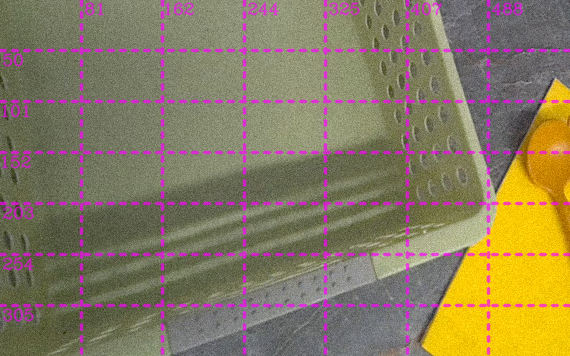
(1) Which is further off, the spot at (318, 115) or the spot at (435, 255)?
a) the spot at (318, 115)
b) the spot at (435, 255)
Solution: a
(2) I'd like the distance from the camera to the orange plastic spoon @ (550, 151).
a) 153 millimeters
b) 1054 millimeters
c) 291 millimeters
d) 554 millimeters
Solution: c
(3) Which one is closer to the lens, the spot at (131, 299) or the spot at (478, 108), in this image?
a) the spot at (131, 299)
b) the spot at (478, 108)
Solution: a
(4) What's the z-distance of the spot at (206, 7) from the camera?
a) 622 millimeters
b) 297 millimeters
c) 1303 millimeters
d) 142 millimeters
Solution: b
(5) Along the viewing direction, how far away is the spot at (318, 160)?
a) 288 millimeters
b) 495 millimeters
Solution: a
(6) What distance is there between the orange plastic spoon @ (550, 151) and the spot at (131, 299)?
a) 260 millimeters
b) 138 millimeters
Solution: a
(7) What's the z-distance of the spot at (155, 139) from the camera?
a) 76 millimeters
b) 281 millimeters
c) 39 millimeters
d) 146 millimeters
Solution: b
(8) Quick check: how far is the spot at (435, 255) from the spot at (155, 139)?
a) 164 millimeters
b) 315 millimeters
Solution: a
